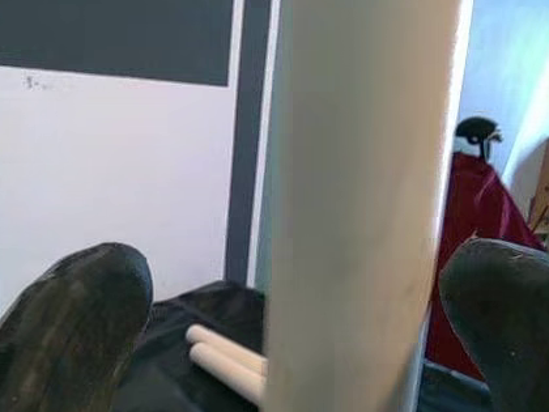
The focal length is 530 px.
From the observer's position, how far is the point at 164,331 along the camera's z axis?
806mm

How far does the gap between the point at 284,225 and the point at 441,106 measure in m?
0.03

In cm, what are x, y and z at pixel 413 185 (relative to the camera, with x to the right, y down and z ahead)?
(2.3, -0.3, 9.0)

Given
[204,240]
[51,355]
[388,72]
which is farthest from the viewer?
[204,240]

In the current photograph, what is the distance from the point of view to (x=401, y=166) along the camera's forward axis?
0.292 feet

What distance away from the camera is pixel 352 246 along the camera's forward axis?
9.0 centimetres

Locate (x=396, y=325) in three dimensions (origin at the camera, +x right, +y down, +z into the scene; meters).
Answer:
(0.021, 0.021, 0.092)

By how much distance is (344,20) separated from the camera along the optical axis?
86 millimetres

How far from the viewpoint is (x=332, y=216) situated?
9.1 cm

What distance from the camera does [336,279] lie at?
0.298 ft

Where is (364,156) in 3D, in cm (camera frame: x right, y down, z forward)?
(1.5, -0.8, 8.9)

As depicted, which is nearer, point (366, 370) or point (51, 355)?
point (51, 355)

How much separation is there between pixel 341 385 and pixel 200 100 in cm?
86.6

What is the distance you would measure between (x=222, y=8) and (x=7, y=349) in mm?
938

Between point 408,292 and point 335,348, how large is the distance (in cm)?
1.6

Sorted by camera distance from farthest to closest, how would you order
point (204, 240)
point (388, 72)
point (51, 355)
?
1. point (204, 240)
2. point (388, 72)
3. point (51, 355)

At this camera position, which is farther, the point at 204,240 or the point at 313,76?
the point at 204,240

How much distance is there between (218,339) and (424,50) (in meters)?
0.68

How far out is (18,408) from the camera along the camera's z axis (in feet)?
0.18

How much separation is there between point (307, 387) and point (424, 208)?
3.8cm

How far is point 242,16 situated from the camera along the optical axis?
3.159 ft

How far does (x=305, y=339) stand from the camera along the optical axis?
9.4 cm

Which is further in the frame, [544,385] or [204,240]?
[204,240]
